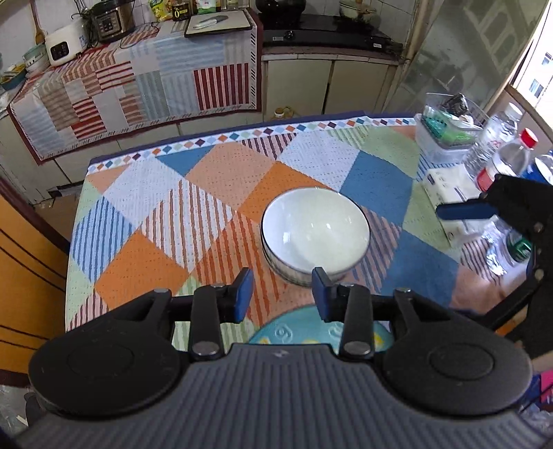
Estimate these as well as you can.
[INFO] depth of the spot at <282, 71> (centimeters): 109.5
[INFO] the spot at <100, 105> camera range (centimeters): 93.5
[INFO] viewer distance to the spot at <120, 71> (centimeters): 84.5
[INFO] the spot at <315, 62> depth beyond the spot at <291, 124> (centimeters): 56.8
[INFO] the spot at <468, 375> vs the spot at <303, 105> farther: spot at <303, 105>
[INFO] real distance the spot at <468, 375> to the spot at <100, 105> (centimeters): 138.8
